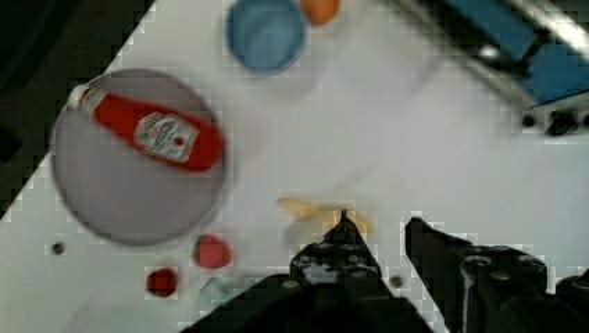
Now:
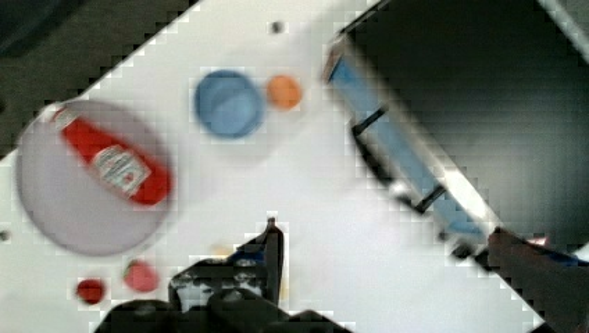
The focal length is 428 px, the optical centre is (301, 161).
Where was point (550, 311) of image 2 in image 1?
on the gripper
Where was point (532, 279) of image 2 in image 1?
on the gripper
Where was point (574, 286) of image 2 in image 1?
on the gripper
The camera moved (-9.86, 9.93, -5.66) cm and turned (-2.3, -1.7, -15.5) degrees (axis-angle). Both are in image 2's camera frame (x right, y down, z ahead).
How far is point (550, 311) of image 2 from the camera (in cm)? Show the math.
Match in image 1: it moves with the camera, so can't triangulate
Depth ≈ 12.8 cm
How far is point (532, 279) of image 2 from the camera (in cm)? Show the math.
Match in image 1: it moves with the camera, so can't triangulate
Depth ≈ 13.8 cm
